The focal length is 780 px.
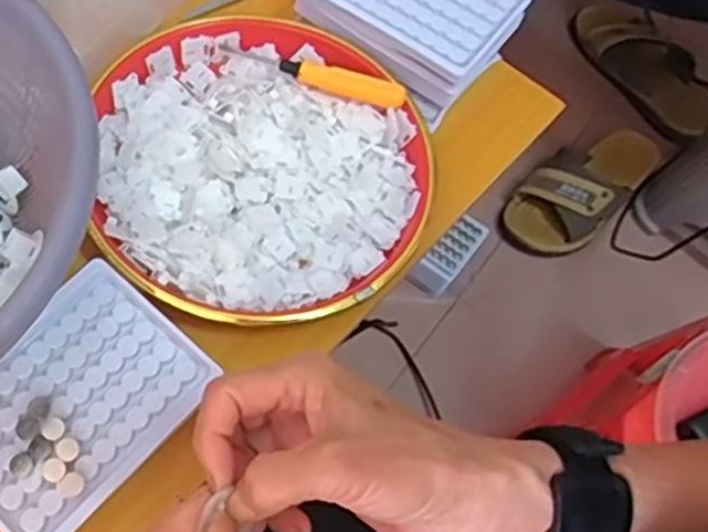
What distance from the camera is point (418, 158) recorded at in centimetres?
50.6

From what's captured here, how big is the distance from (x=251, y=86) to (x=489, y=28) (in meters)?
0.165

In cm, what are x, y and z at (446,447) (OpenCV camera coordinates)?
(3.2, 6.8, 30.7)

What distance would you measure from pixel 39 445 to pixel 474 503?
0.663 feet

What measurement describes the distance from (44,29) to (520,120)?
1.098ft

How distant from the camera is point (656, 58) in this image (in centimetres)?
125.9

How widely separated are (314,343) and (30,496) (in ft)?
0.569

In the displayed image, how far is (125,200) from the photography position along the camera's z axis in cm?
45.3

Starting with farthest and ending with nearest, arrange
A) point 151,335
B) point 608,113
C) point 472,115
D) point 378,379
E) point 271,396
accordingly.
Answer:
point 608,113 > point 378,379 > point 472,115 > point 151,335 > point 271,396

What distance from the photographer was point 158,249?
435 mm

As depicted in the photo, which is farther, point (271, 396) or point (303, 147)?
point (303, 147)

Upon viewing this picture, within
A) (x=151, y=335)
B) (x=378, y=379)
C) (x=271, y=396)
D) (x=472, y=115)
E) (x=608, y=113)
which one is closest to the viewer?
(x=271, y=396)

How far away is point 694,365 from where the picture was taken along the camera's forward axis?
2.503 ft

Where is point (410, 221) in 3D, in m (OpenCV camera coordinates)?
(0.030, -0.027, 0.486)

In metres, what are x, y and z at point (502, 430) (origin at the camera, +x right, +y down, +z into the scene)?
(0.174, 0.205, 1.029)

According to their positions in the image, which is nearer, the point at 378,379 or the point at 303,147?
the point at 303,147

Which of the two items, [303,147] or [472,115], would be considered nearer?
[303,147]

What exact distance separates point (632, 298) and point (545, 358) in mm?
140

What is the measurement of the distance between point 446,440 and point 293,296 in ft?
0.557

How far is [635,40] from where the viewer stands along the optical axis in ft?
4.104

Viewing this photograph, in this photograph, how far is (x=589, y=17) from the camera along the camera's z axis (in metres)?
1.260

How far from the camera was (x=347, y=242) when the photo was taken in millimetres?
474

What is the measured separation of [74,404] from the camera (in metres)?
0.374
